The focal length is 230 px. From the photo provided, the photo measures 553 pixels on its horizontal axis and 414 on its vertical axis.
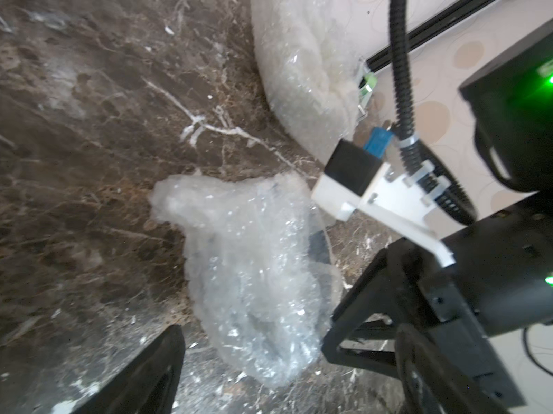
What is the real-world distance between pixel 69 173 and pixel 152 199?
1.77 inches

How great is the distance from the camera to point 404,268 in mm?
137

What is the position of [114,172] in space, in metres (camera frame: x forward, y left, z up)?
(0.157, 0.105, 0.021)

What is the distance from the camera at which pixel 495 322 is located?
0.374 ft

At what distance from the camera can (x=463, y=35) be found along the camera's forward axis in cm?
53.6

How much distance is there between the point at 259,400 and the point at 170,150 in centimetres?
20.7

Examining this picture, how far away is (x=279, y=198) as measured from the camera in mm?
163

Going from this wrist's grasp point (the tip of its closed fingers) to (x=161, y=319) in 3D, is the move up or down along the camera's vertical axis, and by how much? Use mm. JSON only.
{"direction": "down", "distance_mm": 20}

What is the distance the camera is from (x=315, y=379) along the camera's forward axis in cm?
25.0

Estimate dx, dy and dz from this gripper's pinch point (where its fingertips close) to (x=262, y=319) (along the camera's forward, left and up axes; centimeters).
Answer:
(5.3, 1.4, -1.6)

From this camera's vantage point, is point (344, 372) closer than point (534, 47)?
No

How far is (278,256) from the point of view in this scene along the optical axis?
0.525 feet

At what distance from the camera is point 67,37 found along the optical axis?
6.02 inches

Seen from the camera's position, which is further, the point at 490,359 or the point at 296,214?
the point at 296,214

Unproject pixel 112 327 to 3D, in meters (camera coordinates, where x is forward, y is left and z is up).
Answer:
(0.140, 0.095, -0.066)

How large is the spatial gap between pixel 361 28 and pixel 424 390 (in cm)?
69.3

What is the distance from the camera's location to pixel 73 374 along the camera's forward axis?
0.13 meters

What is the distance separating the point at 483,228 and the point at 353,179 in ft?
0.26

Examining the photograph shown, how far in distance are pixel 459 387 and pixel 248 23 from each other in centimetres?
35.0

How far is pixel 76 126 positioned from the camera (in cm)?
14.8

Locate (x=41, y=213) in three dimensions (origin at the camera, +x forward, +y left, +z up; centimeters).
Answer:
(13.0, 12.4, -0.3)

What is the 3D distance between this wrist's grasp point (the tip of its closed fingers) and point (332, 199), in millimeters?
86

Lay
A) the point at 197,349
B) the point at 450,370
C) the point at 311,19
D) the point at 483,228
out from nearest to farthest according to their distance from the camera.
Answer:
the point at 450,370
the point at 483,228
the point at 197,349
the point at 311,19

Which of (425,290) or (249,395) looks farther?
(249,395)

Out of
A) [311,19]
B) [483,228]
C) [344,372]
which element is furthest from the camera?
[344,372]

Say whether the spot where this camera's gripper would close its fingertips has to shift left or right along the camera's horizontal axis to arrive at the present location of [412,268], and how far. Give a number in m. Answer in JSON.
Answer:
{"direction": "right", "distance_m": 0.079}

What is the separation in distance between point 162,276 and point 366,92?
42.5cm
